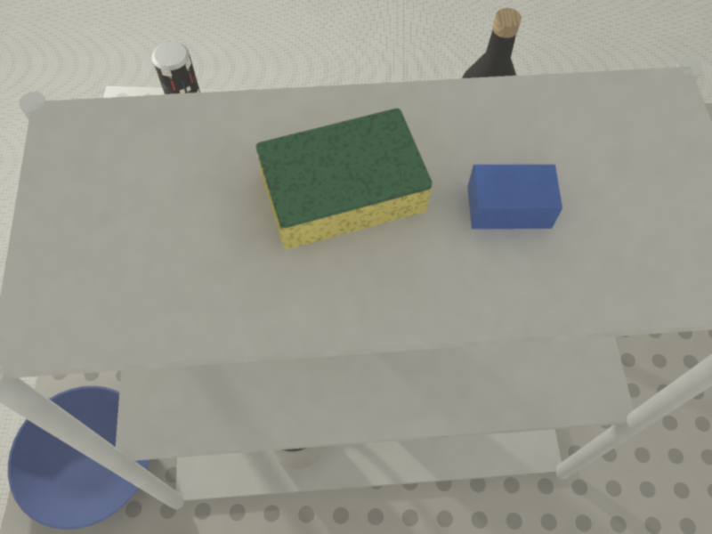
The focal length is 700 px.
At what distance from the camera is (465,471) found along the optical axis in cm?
86.6

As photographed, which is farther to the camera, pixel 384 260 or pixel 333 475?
pixel 333 475

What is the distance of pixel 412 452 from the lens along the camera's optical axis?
2.874 feet

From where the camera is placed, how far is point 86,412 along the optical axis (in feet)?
2.924

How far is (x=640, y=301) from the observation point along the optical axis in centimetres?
43.1

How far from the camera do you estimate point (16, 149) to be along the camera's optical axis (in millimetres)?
2040

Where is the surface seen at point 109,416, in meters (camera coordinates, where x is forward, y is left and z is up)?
(0.891, 0.313, -0.189)

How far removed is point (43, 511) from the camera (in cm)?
82.6

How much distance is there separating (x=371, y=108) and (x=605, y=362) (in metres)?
0.353

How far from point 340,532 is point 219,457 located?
0.570 feet

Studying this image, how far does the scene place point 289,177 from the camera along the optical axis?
42.9 cm

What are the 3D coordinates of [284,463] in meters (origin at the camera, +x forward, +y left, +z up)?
(0.851, 0.087, -0.238)

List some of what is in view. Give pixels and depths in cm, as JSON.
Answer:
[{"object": "sponge", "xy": [343, 177], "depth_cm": 42.9}, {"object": "bowl", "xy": [66, 473], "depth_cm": 86.5}, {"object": "block", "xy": [513, 196], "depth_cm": 43.3}]

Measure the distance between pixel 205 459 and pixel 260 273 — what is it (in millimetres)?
508

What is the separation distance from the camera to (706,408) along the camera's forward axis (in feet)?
2.994

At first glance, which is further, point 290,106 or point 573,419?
point 573,419

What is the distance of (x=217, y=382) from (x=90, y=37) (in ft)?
6.298

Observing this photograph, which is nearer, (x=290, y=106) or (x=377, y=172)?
(x=377, y=172)
